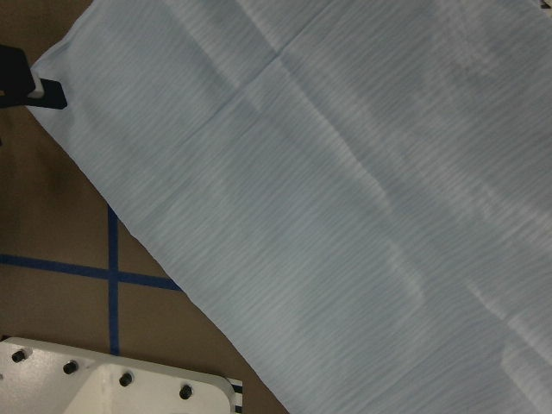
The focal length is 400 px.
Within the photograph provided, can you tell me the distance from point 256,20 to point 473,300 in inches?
10.52

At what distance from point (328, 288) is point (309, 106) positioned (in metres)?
0.145

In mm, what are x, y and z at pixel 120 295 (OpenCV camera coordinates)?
(-144, 82, 366)

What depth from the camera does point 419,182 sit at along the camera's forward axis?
0.294 meters

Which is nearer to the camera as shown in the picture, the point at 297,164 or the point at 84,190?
the point at 297,164

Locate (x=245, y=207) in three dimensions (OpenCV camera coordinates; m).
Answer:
(-0.026, 0.001, 0.328)

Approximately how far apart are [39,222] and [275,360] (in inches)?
9.99

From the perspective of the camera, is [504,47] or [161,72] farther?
[161,72]

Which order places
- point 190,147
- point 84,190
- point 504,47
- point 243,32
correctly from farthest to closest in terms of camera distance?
point 84,190
point 190,147
point 243,32
point 504,47

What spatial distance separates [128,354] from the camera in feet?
1.225

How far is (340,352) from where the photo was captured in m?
0.324

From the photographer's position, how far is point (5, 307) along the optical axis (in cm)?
39.9

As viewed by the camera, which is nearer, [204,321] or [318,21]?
[318,21]

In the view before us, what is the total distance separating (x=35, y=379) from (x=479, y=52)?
0.477 metres

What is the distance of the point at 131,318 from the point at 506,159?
33.7cm

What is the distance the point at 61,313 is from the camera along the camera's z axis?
0.384 metres

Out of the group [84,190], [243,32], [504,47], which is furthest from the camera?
[84,190]

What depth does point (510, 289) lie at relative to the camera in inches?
11.41

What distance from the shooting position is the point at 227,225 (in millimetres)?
334

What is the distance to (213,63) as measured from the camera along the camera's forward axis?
0.317 metres

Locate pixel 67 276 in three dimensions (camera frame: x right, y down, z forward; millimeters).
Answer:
(-198, 67, 376)

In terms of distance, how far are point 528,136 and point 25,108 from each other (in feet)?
1.354

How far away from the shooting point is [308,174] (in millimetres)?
312
